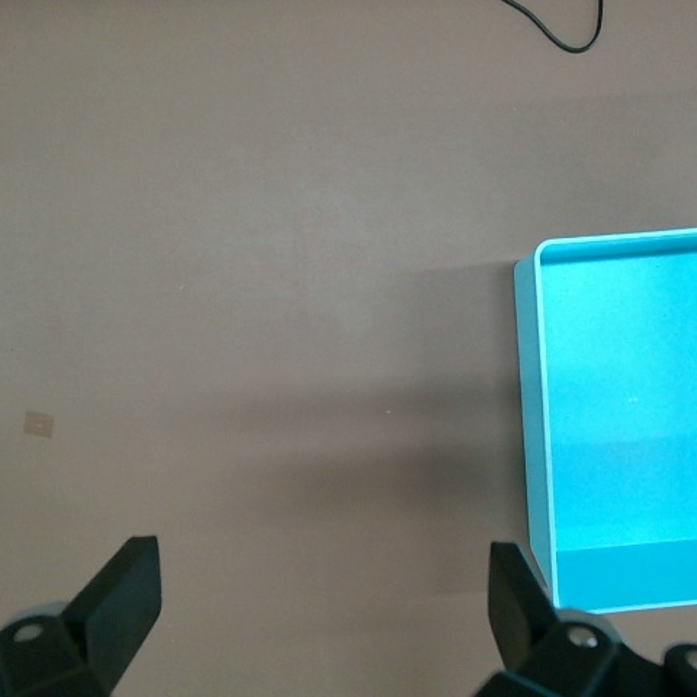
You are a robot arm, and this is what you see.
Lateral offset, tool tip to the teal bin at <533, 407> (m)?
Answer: 0.165 m to the right
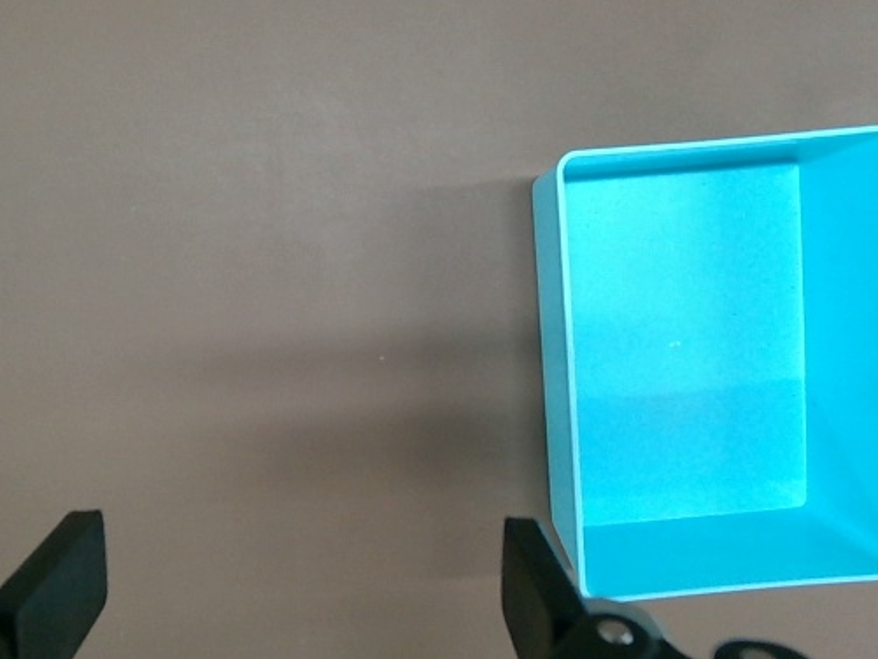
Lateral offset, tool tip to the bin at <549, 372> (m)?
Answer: 0.170 m to the right
